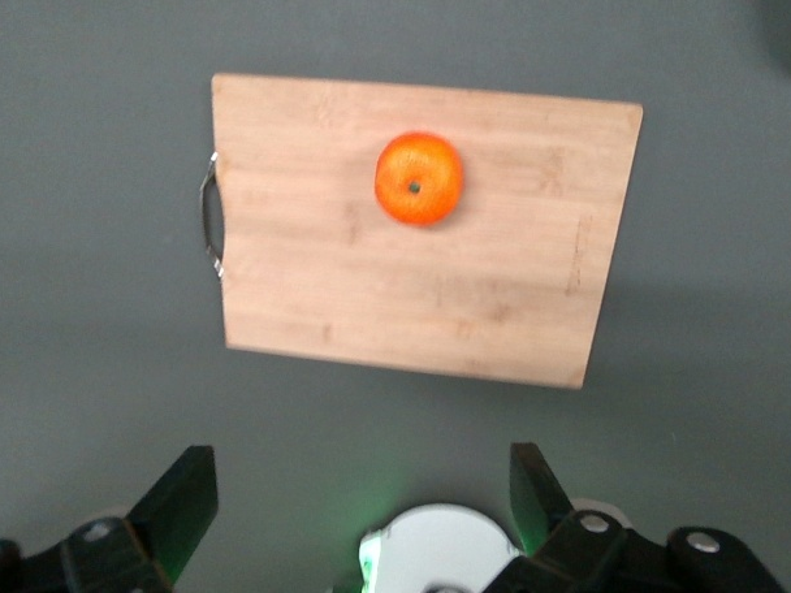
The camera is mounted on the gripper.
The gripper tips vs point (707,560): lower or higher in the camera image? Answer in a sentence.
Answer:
In the camera image, the gripper tips appear higher than point (707,560).
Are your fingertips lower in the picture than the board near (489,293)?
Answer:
Yes.
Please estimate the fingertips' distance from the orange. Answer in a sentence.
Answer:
I'd put it at 23.7 centimetres.
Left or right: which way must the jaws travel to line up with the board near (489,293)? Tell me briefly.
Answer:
Right for the board.
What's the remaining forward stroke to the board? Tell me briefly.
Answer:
26.7 centimetres from the fingertips.
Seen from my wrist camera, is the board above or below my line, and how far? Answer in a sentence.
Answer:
Jog 3.3 centimetres up.
